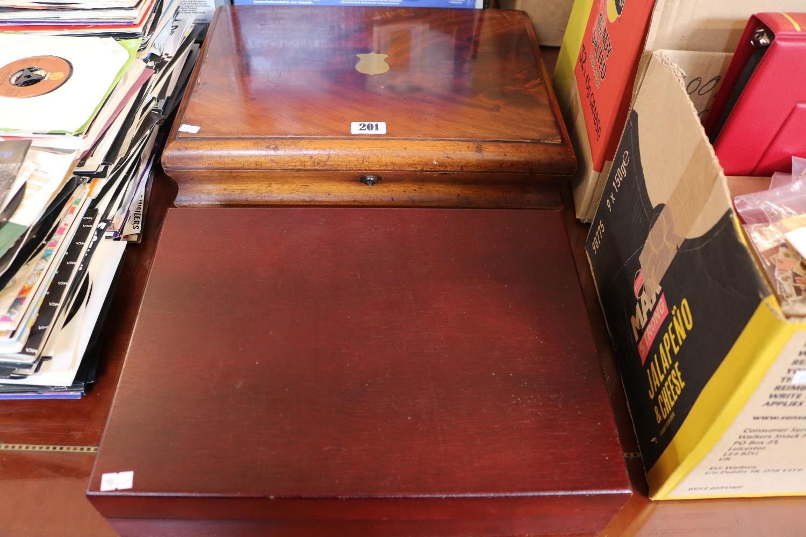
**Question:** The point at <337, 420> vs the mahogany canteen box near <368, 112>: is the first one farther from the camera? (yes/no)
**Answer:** No

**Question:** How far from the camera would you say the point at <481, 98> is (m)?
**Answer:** Somewhere near 0.935 m.

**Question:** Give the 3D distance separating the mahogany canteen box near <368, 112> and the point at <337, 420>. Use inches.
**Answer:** Straight line: 14.2 in.

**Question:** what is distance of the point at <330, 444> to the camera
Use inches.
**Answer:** It's roughly 26.9 in from the lens.

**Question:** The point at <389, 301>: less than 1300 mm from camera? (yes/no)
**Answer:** Yes

